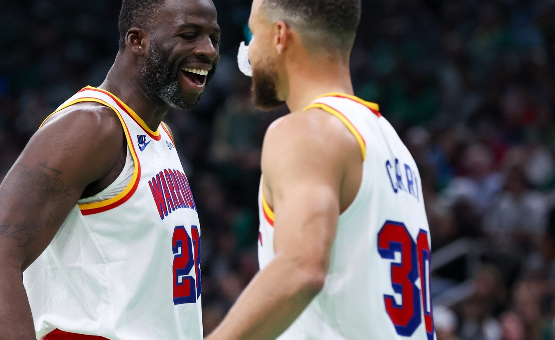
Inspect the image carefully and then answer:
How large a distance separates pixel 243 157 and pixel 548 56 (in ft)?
13.5

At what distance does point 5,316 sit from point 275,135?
1.17 metres

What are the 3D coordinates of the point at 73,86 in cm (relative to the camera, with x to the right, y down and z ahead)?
(-318, -131, 3211)

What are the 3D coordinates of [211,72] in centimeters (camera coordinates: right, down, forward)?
(-27, -40, 853)

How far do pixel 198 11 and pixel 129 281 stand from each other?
1279 millimetres

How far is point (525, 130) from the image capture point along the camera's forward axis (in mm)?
23968

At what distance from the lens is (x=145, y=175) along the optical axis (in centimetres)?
781

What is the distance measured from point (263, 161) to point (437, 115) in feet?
67.3

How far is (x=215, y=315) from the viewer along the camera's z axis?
2051 cm

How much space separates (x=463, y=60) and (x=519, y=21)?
3.99 ft

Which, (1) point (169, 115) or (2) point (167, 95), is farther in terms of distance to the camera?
(1) point (169, 115)

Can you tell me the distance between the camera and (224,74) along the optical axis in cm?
3019

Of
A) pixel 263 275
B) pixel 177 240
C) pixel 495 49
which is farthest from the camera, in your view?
pixel 495 49

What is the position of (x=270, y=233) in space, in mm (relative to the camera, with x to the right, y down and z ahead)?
(-22, 192, 6230)

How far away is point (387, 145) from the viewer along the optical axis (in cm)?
642

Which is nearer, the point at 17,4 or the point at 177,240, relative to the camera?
the point at 177,240

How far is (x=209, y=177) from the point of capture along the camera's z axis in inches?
1031

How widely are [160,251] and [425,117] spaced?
1903cm

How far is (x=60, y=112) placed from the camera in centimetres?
756

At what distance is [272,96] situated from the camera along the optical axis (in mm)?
6605

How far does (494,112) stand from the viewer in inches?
983

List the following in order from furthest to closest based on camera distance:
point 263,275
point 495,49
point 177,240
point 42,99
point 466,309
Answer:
point 42,99, point 495,49, point 466,309, point 177,240, point 263,275

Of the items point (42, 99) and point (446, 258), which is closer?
point (446, 258)
